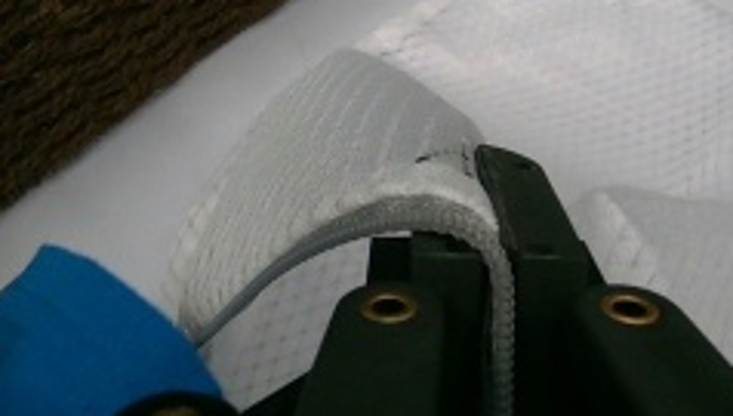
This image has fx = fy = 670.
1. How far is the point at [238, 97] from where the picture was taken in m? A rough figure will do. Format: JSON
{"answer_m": 0.28}
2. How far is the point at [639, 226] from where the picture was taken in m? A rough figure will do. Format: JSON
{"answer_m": 0.24}
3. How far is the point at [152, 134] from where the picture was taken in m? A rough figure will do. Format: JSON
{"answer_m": 0.27}
